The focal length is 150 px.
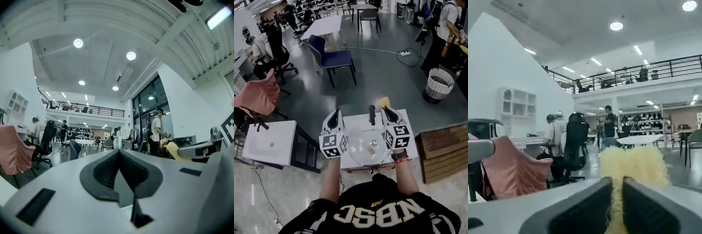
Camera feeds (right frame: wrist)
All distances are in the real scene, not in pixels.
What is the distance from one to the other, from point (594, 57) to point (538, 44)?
224.6 centimetres

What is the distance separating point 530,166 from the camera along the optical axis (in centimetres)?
134.9

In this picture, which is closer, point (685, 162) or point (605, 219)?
point (605, 219)

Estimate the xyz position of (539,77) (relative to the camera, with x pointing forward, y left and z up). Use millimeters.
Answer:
(4119, 1291, 1084)

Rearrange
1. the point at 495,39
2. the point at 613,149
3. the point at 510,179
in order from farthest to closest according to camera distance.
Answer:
the point at 495,39 → the point at 510,179 → the point at 613,149

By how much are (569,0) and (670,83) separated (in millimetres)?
4232

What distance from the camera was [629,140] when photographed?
1588 mm

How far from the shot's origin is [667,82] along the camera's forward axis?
14.385 ft

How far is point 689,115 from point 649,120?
146.6 centimetres

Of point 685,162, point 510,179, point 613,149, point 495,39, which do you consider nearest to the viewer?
point 613,149

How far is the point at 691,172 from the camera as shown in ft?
6.720

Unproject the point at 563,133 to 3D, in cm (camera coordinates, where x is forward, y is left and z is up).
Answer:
(217.9, 31.5, -24.2)

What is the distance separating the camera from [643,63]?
517.3 centimetres

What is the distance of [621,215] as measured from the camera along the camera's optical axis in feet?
0.336

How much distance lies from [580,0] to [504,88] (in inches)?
131.10

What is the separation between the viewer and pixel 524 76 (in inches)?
144.30

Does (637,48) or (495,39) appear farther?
(637,48)

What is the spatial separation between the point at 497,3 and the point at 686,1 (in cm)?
591.8

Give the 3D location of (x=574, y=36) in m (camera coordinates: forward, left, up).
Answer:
(5.493, 0.523, 3.182)

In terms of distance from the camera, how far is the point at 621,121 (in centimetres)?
533.9

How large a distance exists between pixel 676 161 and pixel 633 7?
4.608 m

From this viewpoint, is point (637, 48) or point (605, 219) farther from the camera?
point (637, 48)

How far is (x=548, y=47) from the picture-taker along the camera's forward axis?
226.73 inches
